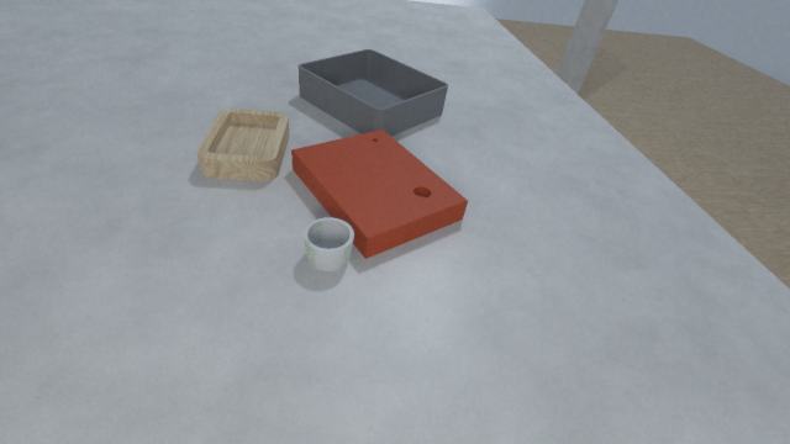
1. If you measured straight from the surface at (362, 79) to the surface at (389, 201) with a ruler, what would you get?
0.270 m
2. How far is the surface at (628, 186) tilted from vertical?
90 deg
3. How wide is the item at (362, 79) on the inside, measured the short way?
0.109 m
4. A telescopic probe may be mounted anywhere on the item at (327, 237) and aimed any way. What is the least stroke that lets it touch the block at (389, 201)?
0.004 m
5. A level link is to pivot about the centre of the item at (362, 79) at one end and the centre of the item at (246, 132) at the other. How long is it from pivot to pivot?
0.164 m
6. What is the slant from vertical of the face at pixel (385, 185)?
90 deg
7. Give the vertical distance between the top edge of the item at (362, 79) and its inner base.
0.032 m
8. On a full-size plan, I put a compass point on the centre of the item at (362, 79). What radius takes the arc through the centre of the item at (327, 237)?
0.247 m
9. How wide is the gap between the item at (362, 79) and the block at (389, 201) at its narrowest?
0.011 m
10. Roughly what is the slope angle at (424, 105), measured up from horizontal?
90 deg
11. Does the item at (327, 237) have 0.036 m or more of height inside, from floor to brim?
No
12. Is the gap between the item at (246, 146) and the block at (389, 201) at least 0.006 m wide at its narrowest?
Yes
